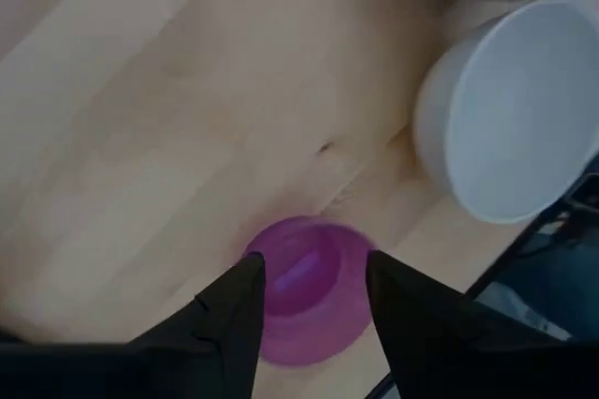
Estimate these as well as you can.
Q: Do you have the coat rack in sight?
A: No
Q: purple bowl visible?
A: Yes
